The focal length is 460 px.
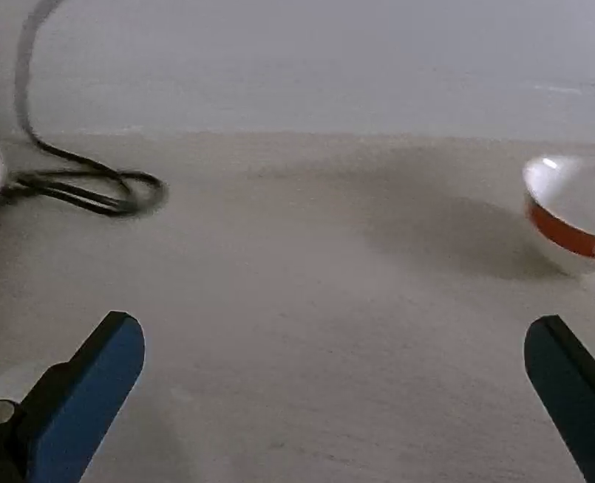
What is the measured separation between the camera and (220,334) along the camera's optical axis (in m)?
0.253

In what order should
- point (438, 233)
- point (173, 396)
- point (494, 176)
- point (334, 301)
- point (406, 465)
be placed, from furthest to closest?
1. point (494, 176)
2. point (438, 233)
3. point (334, 301)
4. point (173, 396)
5. point (406, 465)

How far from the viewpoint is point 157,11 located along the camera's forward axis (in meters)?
0.323

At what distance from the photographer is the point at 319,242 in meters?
0.318

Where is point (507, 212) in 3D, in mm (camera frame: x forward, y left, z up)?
(333, -164, 20)

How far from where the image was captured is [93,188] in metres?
0.379

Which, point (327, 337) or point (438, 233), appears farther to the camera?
point (438, 233)

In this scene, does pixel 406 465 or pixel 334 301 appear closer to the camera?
pixel 406 465

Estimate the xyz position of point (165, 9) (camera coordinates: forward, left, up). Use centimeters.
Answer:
(32.3, 11.0, 18.1)

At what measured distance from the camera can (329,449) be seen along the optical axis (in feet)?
0.635

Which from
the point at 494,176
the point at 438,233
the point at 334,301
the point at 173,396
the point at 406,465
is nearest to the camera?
the point at 406,465

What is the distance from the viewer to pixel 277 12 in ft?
1.051

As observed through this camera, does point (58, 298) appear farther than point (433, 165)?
No

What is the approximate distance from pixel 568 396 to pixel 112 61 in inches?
15.46

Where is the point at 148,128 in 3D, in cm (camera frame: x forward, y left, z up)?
(38.4, 13.4, 9.7)

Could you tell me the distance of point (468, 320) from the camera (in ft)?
0.820

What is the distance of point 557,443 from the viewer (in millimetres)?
177

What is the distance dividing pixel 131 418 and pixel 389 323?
14.9 cm

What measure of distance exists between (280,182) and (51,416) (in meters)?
0.328

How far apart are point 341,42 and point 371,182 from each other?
0.120 metres

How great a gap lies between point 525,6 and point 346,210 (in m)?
0.224

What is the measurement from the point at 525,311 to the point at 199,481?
0.203 meters

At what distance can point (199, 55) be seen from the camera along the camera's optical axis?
1.128 feet
